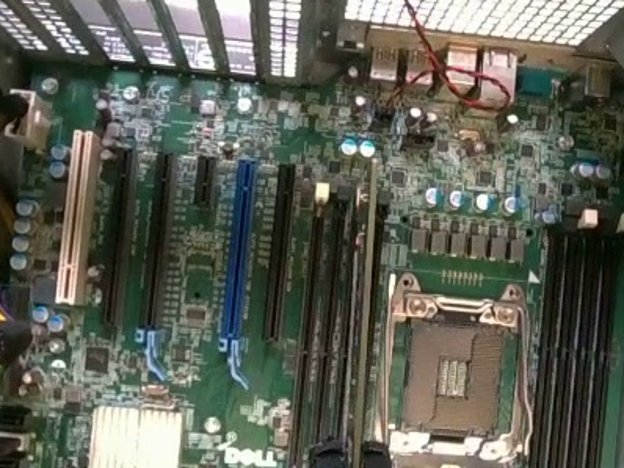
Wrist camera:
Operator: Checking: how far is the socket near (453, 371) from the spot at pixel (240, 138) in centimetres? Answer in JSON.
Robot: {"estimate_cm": 16.3}
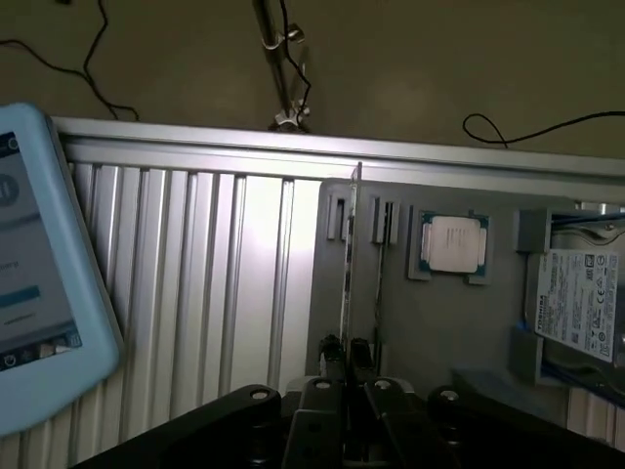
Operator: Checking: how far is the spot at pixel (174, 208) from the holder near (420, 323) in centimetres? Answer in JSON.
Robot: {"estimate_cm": 21.8}
